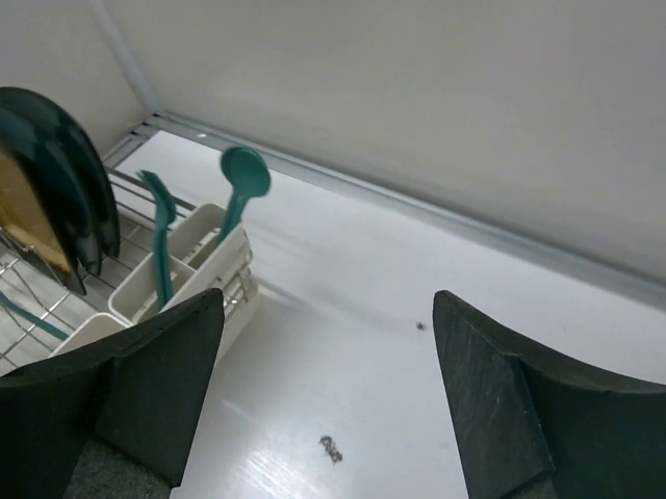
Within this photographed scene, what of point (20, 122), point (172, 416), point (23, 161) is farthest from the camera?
point (20, 122)

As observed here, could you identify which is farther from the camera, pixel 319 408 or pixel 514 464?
pixel 319 408

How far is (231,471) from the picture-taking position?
0.41m

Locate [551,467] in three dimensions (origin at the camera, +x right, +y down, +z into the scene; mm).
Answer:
(34, 36, 67)

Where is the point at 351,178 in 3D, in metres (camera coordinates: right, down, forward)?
(0.014, -0.107, 0.641)

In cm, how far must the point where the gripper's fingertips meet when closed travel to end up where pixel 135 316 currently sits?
26.9

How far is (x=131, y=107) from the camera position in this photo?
0.79 m

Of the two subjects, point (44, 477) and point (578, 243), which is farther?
point (578, 243)

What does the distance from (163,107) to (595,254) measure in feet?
2.59

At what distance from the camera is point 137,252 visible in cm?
54.8

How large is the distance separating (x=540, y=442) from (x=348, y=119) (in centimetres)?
54.4

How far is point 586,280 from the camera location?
50.5cm

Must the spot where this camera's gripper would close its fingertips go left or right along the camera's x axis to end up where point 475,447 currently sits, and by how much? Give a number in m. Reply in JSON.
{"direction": "right", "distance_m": 0.039}

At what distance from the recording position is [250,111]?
67.1cm

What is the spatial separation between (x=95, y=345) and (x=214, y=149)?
672 mm

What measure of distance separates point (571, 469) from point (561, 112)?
0.43 meters

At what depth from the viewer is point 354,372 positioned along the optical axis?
1.490 feet

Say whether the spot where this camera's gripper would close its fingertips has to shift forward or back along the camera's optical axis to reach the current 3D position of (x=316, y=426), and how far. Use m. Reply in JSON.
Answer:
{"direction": "forward", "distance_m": 0.275}

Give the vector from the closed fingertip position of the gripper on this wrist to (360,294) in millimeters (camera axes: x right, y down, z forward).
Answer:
(29, 41, 363)

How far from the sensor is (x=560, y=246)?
0.54 meters

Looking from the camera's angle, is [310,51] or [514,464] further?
[310,51]

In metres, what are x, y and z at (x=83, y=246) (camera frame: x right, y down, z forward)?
(-0.291, 0.000, 0.455)

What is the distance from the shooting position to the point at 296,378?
0.46m

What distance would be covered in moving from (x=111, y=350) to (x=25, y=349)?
51.9 cm

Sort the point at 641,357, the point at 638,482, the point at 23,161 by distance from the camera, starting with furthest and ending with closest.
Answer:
the point at 641,357 → the point at 23,161 → the point at 638,482

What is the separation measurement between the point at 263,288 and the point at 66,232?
228 millimetres

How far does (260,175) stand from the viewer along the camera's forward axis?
33.1 centimetres
